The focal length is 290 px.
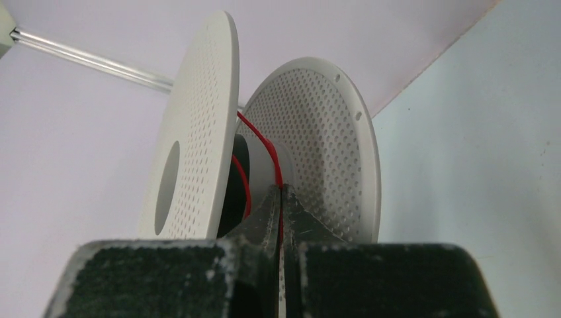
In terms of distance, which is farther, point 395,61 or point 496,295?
point 395,61

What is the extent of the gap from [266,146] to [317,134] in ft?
0.116

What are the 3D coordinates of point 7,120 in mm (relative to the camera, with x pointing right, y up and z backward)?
(-628, 91, -643)

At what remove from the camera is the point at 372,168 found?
0.117 m

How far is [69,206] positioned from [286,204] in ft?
2.255

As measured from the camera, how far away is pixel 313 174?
149 millimetres

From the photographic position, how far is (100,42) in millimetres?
713

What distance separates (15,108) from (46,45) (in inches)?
7.24

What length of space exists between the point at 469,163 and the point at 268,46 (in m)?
0.463

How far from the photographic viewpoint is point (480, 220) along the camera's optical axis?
372mm

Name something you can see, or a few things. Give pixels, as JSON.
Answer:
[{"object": "red cable", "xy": [273, 154]}]

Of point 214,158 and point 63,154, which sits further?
point 63,154

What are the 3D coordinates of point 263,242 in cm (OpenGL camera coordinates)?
(-0.5, -2.2, -7.8)

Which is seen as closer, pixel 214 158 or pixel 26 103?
pixel 214 158

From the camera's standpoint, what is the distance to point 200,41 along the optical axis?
178mm

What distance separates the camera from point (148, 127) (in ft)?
2.422

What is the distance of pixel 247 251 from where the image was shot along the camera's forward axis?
36mm

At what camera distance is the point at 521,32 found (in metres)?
0.401
